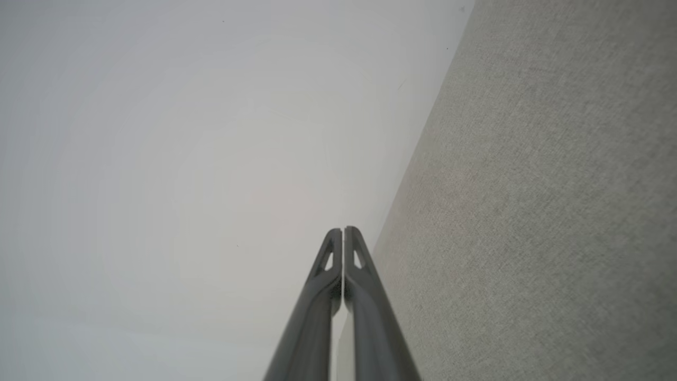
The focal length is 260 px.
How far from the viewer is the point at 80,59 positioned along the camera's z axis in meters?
0.443

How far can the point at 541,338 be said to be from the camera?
14.6 centimetres

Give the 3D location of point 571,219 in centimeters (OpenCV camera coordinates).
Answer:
(12.8, 1.6, 14.1)

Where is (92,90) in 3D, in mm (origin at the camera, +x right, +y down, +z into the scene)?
(-465, -190, 472)

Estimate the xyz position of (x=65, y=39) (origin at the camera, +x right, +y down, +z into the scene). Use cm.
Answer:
(-48.0, -26.6, 42.5)

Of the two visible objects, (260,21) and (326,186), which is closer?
(260,21)

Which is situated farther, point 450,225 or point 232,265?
point 232,265

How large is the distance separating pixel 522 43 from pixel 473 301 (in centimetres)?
20.8

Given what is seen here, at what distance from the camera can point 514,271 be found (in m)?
0.171

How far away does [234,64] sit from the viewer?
487 mm

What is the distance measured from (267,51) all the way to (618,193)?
1.716 feet

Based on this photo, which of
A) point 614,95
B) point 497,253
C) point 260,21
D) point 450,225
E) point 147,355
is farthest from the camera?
point 147,355

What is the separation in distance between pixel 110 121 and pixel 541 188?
2.257 ft

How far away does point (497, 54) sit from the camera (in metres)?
0.236

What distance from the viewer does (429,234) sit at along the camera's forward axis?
0.941ft

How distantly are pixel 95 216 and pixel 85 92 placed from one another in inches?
11.65

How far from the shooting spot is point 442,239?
26.0cm

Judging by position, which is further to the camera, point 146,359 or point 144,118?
point 146,359

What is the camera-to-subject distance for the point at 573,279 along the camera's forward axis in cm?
13.5

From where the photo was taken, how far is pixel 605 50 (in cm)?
13.6

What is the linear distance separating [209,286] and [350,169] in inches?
20.26

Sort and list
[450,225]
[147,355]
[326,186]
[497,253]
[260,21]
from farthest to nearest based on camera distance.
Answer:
[147,355] > [326,186] > [260,21] > [450,225] > [497,253]

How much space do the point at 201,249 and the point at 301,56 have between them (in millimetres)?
530
